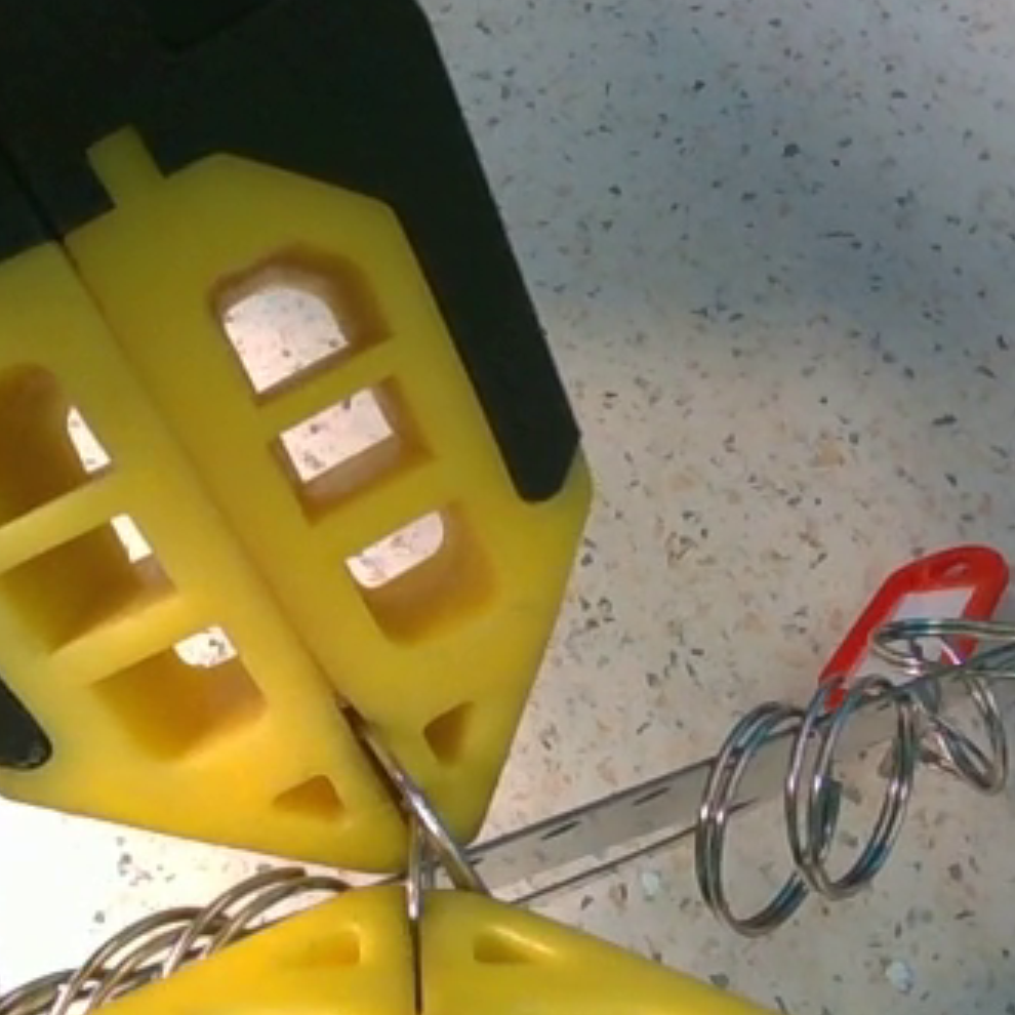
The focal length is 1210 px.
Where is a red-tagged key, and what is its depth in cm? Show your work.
Position in the image: (958, 582)
Edges: (821, 673), (1002, 556)
Size in the image = √((1002 − 821)² + (673 − 556)²) = 216 px
True size ≈ 4.0 cm
Depth = focal length × true size ÷ size in the image = 1210 × 4.0 ÷ 216 = 22.4 cm
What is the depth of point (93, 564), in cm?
8.8
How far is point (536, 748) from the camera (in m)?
0.22
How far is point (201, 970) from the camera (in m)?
0.08
